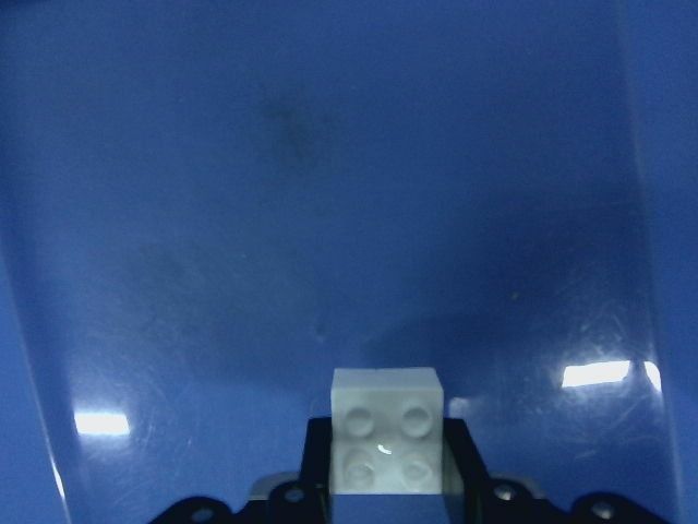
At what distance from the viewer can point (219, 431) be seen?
0.174m

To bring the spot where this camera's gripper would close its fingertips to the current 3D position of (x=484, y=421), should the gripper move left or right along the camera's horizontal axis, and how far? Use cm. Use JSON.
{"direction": "right", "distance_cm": 3.1}

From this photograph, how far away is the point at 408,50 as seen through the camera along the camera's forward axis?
0.502 feet

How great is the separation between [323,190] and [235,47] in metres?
0.052

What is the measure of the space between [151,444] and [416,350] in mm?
99

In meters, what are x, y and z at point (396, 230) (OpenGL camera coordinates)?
(0.014, 0.010, -0.160)

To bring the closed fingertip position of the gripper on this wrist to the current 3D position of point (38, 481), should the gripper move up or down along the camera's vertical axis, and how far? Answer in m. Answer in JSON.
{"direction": "down", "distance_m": 0.019}

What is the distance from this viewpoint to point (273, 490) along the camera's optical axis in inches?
4.46

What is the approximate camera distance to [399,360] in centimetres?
16.5

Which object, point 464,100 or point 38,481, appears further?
point 38,481

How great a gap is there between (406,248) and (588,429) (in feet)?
0.273

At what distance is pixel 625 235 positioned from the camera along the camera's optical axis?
15.4cm

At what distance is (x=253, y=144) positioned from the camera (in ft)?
0.528

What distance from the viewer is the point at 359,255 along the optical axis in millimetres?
162

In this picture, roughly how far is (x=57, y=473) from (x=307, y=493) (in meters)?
0.120

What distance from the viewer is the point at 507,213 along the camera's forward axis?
15.6 cm

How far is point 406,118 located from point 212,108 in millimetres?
62

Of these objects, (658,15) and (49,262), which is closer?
(658,15)

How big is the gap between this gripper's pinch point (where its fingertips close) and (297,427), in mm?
33

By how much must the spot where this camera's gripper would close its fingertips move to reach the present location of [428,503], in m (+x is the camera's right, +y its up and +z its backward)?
(0.013, -0.024, -0.010)

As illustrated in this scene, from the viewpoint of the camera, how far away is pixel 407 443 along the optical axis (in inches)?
5.54

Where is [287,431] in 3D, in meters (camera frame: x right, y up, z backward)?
(-0.023, -0.058, -0.172)

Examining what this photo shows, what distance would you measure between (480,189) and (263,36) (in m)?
0.082

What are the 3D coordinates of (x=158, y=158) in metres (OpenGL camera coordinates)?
(-0.063, 0.033, -0.164)

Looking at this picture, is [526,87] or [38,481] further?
[38,481]
